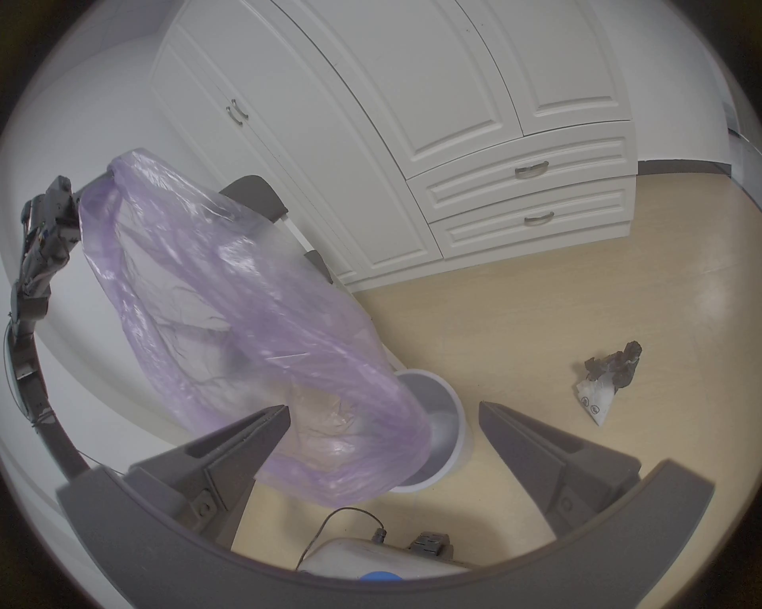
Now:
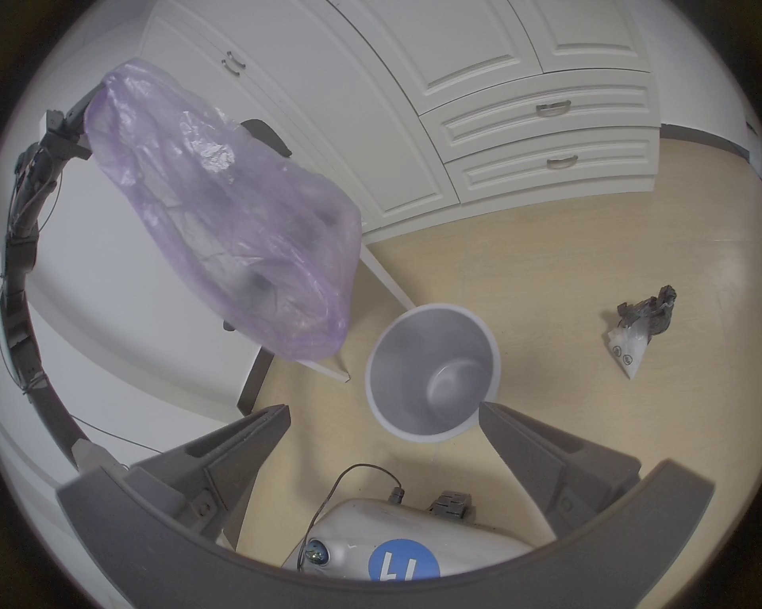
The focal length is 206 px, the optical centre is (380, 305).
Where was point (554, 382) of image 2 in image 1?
hidden
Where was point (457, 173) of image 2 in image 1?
[441, 232]
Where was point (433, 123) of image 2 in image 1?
[419, 187]
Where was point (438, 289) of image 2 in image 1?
[421, 342]
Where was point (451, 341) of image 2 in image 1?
[428, 398]
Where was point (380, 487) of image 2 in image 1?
[364, 528]
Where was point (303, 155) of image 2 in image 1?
[300, 210]
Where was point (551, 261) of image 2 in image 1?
[526, 315]
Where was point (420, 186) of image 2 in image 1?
[406, 242]
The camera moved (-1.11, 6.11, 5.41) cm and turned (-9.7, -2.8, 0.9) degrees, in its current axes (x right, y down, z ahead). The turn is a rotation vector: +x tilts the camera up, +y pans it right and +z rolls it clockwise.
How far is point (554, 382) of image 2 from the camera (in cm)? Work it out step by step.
Match in image 1: hidden, so can't triangulate
Estimated depth ≈ 35.4 cm
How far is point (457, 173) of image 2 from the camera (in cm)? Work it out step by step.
Match in image 1: (441, 232)
Lens distortion: too large to triangulate
Estimated depth ≈ 63.5 cm
